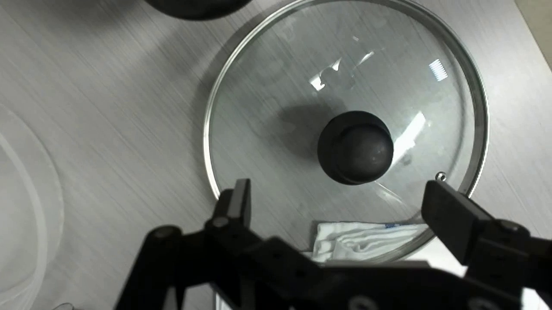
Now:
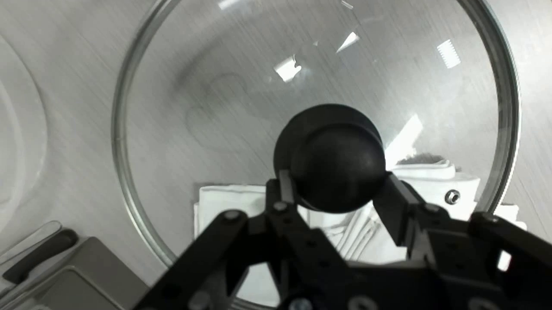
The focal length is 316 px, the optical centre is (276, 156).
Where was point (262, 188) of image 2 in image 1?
hidden
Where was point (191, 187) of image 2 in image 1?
hidden
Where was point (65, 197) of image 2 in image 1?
[79, 277]
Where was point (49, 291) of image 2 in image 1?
out of view
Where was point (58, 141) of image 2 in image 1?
[74, 220]
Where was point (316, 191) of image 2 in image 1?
moved
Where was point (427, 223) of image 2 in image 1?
on the gripper
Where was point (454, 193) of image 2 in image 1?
hidden
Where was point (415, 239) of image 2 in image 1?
on the gripper
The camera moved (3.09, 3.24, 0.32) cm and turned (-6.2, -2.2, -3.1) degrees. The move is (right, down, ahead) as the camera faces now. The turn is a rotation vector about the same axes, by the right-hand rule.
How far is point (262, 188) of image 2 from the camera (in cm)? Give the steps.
Match in image 1: hidden, so can't triangulate
Depth by eye ≈ 31.9 cm
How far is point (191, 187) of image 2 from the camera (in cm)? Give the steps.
Match in image 1: hidden, so can't triangulate
Depth by eye ≈ 32.6 cm
